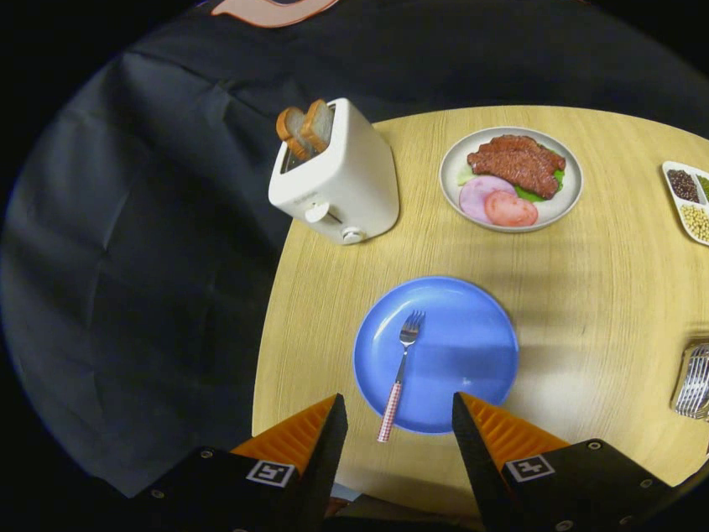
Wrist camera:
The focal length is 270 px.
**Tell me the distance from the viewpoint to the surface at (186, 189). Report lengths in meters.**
0.658 m

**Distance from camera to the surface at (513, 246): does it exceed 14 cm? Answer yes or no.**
Yes

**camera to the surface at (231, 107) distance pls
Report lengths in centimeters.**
63.5 cm

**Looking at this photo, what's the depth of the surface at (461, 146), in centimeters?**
37.7 cm

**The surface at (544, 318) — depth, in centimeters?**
25.3 cm

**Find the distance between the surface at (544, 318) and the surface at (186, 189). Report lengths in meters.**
0.875 m

